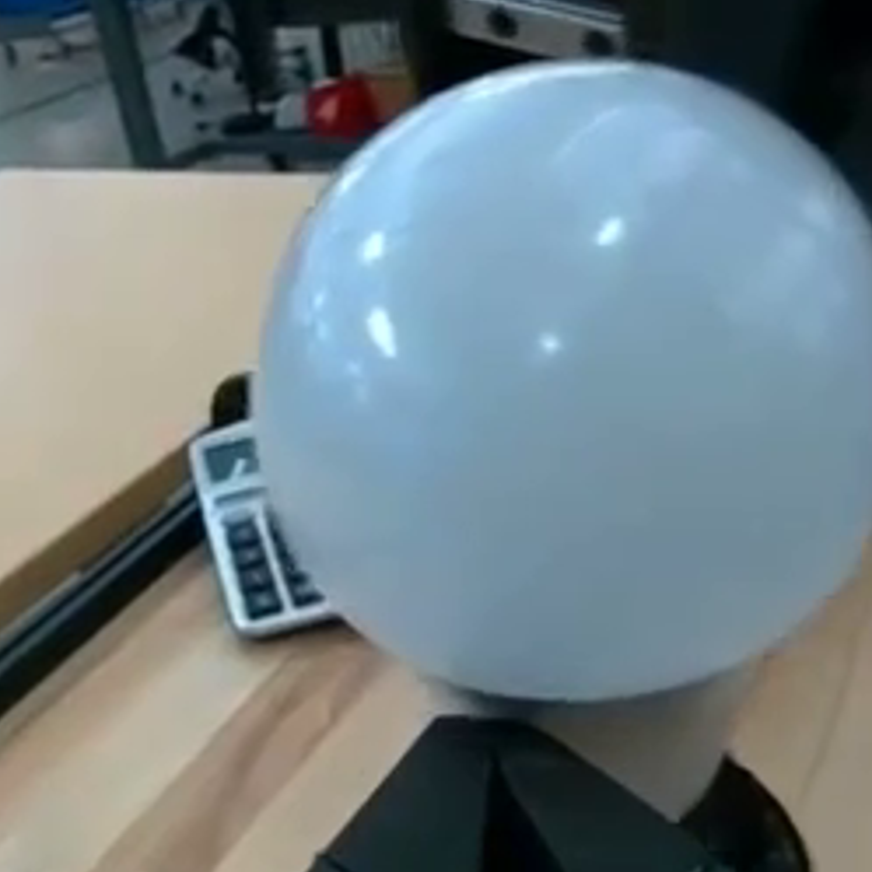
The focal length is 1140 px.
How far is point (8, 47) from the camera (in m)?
5.301
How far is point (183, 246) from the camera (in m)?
1.089
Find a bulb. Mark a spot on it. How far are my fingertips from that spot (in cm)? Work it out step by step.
Where the fingertips would meet: at (486, 763), depth ≈ 11.0 cm
Bulb: at (586, 386), depth ≈ 8.7 cm
Forward = object depth - fingertip depth = 8.7 - 11.0 = -2.3 cm
Right of the fingertips ≈ 0.6 cm
Down from the fingertips ≈ -3.3 cm
Straight-line distance = √(forward² + right² + down²) = √((-2.3)² + 0.6² + (-3.3)²) = 4.1 cm
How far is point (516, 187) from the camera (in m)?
0.090
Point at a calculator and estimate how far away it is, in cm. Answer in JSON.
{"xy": [274, 604], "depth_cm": 54.8}
